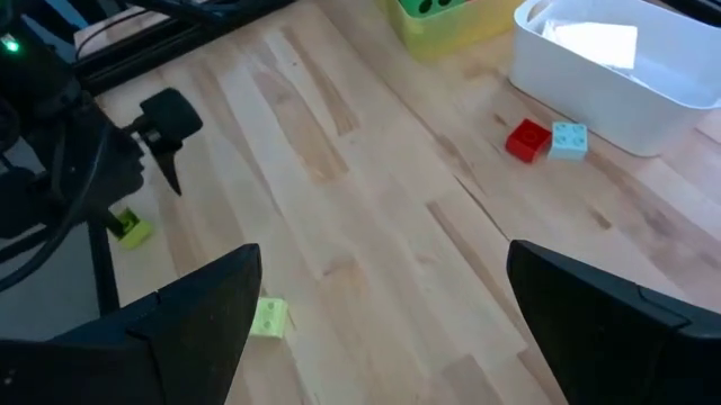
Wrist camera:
Q: How far laterally do the gripper fingers have to travel to be aligned with the light-blue brick @ column 569, row 144?
[1] right by 19.5 centimeters
[2] left by 19.5 centimeters
A: 1
Q: What's the range from the camera to the light-blue brick @ column 569, row 144?
[1] 7.9 centimeters
[2] 35.8 centimeters
[3] 16.8 centimeters
A: 2
